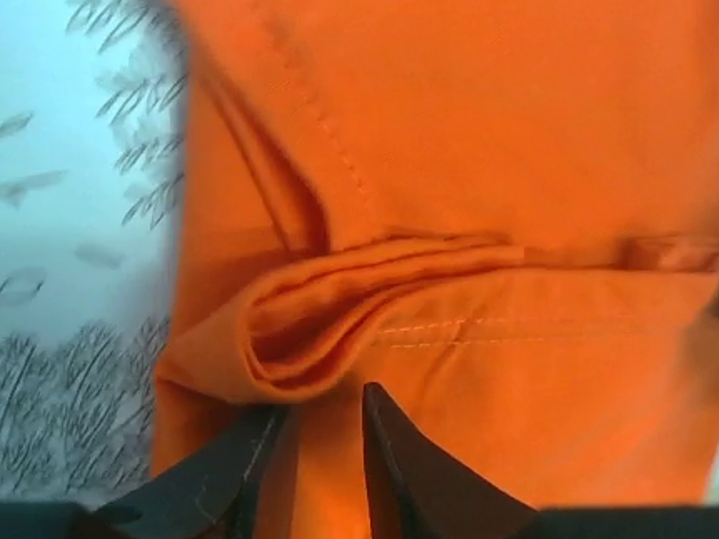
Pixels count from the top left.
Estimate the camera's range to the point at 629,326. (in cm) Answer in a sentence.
From the viewpoint of this photo, the point at 629,326 is 20.5 cm away.
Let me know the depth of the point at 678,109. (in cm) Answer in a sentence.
Looking through the camera, the point at 678,109 is about 20.4 cm away.
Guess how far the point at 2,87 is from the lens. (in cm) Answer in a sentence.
Relative to the camera, the point at 2,87 sits at a depth of 10.6 cm.
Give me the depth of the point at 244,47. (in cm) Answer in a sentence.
The estimated depth of the point at 244,47 from the camera is 12.3 cm.
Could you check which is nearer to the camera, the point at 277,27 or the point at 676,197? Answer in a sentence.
Of the point at 676,197 and the point at 277,27, the one nearer the lens is the point at 277,27.
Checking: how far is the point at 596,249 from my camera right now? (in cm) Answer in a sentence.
Measured from the camera, the point at 596,249 is 20.0 cm away.
